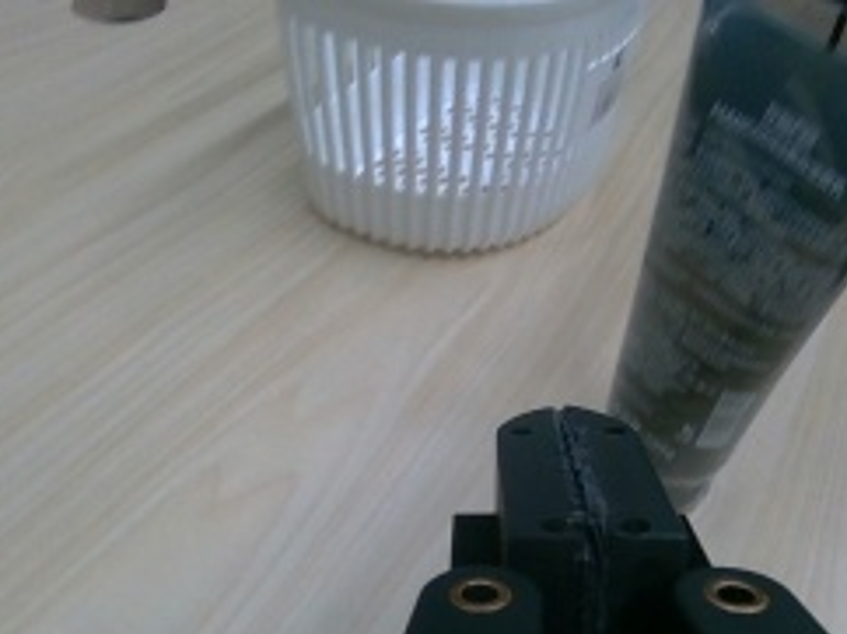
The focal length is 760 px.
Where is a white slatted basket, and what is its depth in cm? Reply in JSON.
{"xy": [453, 92], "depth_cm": 24.7}
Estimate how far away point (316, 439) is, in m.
0.243
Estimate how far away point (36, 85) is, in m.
0.359
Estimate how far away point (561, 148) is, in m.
0.285
